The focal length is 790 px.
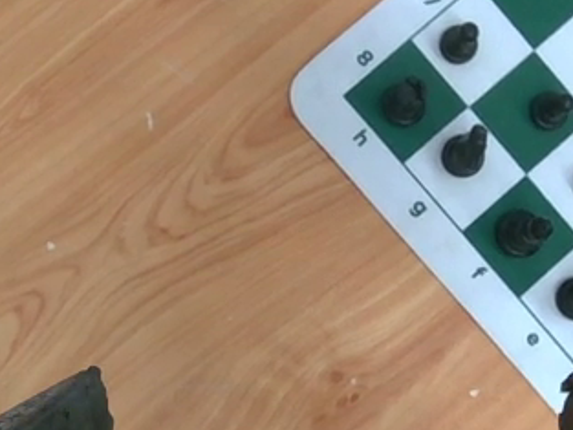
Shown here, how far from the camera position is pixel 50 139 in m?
0.33

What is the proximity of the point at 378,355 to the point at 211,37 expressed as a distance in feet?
0.48

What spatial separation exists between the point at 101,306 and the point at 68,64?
0.322 ft

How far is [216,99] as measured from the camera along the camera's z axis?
33.3 cm

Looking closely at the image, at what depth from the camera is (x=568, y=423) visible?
139 millimetres

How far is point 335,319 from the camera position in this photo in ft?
1.07

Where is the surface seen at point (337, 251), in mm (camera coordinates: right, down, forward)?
(22, 16, 328)

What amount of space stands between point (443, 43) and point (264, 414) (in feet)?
0.56

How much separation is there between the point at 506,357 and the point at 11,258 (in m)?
0.21

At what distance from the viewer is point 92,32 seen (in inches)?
13.18

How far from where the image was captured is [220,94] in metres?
0.33

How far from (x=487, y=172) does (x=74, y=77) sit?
0.17m

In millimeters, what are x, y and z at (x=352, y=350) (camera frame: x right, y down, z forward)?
(28, 56, 324)

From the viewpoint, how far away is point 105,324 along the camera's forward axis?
324 mm

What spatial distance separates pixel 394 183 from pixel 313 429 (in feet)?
0.35

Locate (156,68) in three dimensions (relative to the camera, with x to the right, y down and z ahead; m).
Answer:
(-0.052, -0.059, 0.334)

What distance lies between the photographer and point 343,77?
0.33 meters

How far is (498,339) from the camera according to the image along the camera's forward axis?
0.32 m
